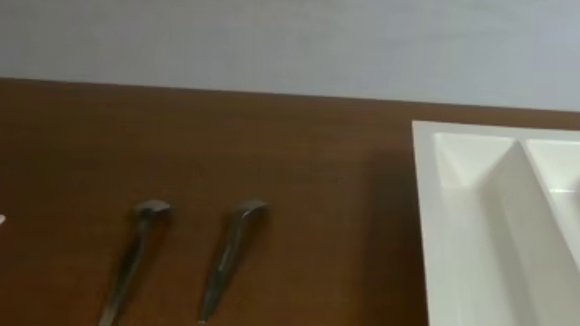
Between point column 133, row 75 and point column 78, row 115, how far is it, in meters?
Best guess: 0.089 meters.

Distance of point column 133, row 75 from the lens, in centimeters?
65.2 centimeters from the camera.

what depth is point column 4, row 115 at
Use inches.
The depth is 23.4 inches.

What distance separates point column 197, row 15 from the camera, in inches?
The camera is 23.9 inches from point column 197, row 15.

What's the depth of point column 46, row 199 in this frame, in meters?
It's roughly 0.454 meters from the lens.

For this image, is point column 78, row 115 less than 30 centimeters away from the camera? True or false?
False.

